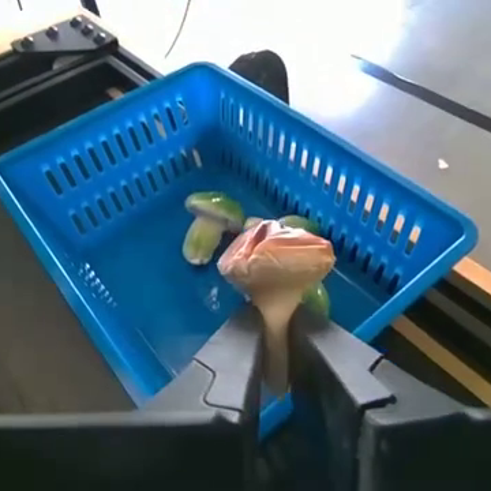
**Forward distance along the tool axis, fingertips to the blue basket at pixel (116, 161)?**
Around 12.2 cm to go.

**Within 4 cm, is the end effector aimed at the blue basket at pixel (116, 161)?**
no

